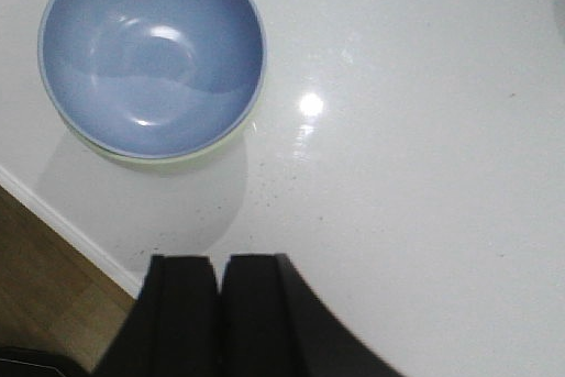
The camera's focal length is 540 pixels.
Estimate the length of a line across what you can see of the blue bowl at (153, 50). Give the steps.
True span ~ 13.3 cm
Opposite edges: (39, 51), (263, 51)
Span in the image = 263 - 39 = 224 px
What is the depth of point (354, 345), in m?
0.08
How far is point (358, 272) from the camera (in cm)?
33.3
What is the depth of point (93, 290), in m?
1.08
